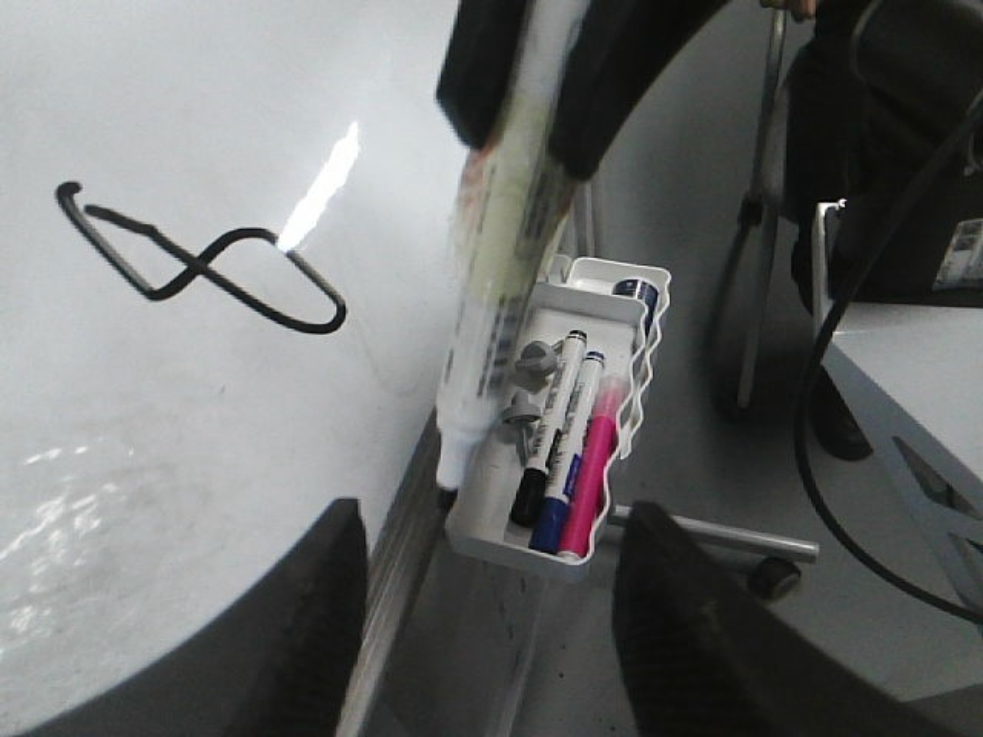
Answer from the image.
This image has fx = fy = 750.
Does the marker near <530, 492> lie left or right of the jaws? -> right
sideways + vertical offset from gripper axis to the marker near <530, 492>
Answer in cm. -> 2.7 to the right, 17.0 down
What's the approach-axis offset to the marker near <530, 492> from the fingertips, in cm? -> 28.8
